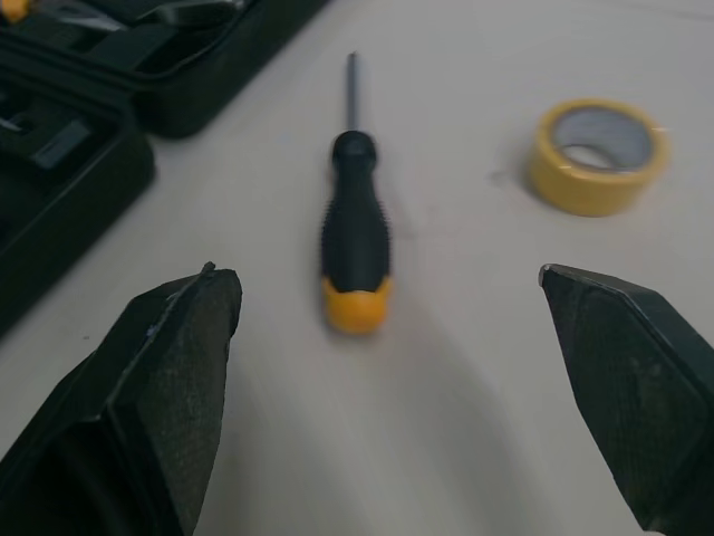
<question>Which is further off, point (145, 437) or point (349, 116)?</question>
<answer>point (349, 116)</answer>
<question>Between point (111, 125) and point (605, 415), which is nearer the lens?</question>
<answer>point (605, 415)</answer>
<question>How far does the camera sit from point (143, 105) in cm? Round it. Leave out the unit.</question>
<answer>20</answer>
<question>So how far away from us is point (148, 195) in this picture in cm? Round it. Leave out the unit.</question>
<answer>21</answer>
